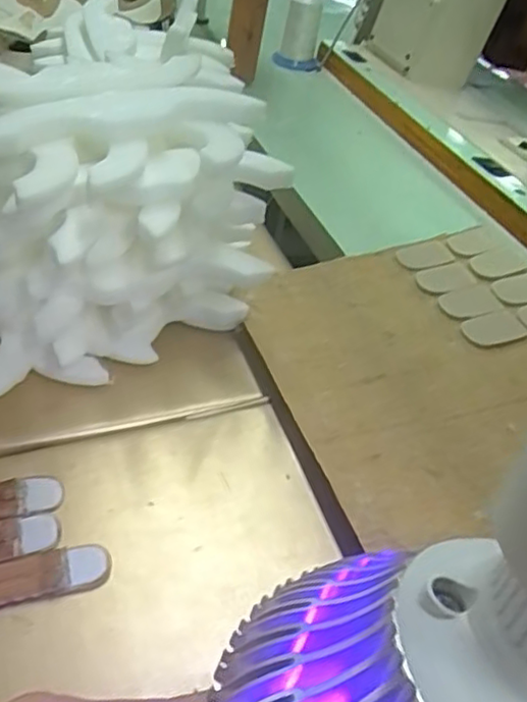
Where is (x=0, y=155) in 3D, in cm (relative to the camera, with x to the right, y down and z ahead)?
(-17.2, -12.7, 40.3)

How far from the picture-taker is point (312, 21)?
87.0 centimetres

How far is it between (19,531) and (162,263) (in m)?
0.196

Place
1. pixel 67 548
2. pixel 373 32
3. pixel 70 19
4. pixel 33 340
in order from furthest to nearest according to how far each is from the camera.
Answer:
pixel 373 32 → pixel 70 19 → pixel 33 340 → pixel 67 548

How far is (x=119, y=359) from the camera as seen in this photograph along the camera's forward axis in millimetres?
501

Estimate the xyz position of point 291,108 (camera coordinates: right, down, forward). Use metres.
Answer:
(0.041, -0.370, 0.971)

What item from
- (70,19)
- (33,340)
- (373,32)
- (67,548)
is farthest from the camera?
(373,32)

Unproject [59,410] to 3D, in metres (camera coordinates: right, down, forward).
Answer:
(-0.151, 0.043, 0.478)

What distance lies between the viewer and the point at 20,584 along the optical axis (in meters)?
0.376

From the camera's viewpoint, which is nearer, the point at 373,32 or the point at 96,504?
the point at 96,504

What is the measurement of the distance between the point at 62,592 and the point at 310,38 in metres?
0.787

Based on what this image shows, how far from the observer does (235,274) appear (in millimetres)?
488

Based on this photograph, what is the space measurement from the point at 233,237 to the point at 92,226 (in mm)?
133

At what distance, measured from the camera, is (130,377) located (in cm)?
50.6

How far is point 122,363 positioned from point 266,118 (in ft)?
1.998

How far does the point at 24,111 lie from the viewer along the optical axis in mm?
415

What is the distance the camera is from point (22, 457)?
0.442 metres

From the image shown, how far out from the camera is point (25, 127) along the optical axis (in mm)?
407

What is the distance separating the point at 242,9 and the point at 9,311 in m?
0.534

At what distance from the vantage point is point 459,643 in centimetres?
10.3

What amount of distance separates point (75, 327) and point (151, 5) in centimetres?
73.3

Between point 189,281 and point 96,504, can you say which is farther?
point 189,281
